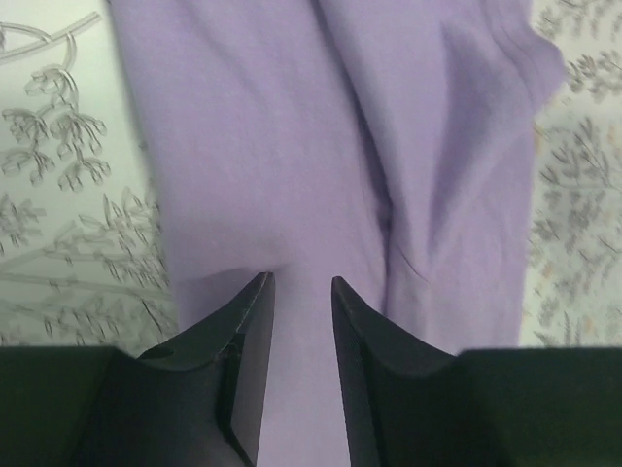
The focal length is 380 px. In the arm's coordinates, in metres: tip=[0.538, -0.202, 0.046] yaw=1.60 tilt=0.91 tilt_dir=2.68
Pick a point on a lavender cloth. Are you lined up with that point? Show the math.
Lavender cloth: at (348, 138)
Going straight down, the gripper lands at: (278, 275)
Error right in the picture ≈ 0.033 m
Error up in the picture ≈ 0.059 m
Picture right, in the arm's axes = (cos(yaw), sin(yaw)) = (cos(1.60), sin(1.60)) = (-0.029, 1.000)
Picture up, in the arm's axes = (-sin(yaw), cos(yaw)) = (-1.000, -0.029)
Move = error right * picture right + error up * picture up = 0.033 * (-0.029, 1.000) + 0.059 * (-1.000, -0.029) = (-0.060, 0.031) m
New position = tip + move = (0.538, -0.202) + (-0.060, 0.031) = (0.478, -0.171) m
Length of the move = sqrt((-0.060)^2 + 0.031^2) = 0.068 m
Lined up (within 0.02 m)? 0.068 >= 0.02, so no
